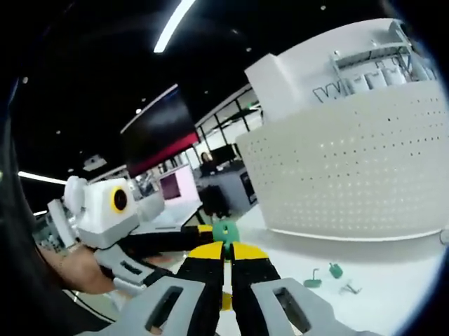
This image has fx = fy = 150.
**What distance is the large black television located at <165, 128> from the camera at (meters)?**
0.691

